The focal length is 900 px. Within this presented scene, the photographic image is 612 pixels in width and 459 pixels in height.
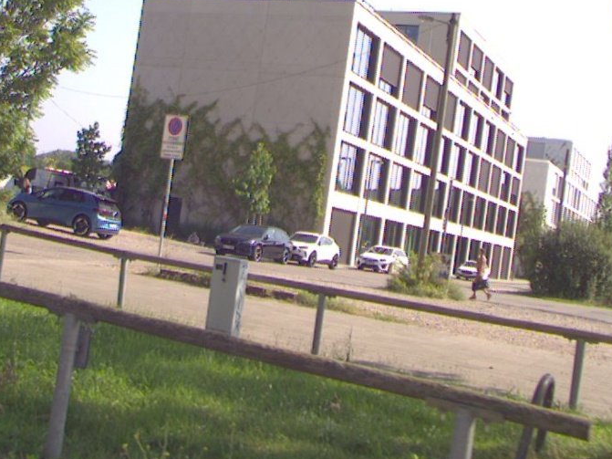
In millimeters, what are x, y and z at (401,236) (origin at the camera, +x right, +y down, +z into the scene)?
(6459, 436, 63875)

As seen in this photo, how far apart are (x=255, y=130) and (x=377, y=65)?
8.69 meters

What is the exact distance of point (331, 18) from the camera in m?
51.1

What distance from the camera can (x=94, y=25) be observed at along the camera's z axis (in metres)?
26.3

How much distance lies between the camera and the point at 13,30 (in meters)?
23.6

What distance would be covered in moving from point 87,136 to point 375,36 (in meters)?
18.2

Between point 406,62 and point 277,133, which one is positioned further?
point 406,62

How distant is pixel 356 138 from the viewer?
175ft

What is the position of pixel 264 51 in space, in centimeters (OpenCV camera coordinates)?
(-248, -1012, 5277)

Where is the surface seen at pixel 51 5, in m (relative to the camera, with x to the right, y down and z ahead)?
(-7.53, -6.36, 25.65)

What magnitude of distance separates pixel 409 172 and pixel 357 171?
9.76m

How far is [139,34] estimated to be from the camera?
56326mm

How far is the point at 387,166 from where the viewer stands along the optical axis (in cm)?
5963

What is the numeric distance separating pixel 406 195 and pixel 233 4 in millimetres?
18702

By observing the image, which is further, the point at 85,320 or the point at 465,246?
the point at 465,246

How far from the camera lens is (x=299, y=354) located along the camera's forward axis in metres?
9.18

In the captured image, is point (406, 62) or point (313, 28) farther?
point (406, 62)

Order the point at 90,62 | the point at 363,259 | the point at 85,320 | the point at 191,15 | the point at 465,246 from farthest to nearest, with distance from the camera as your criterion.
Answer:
the point at 465,246 > the point at 191,15 > the point at 363,259 > the point at 90,62 > the point at 85,320

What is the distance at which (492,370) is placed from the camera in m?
11.1

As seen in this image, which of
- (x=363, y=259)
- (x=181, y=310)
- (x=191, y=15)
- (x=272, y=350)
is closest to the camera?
(x=272, y=350)

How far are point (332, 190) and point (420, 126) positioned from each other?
50.9ft

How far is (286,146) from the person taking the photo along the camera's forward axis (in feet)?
170

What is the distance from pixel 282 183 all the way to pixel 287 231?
264 cm
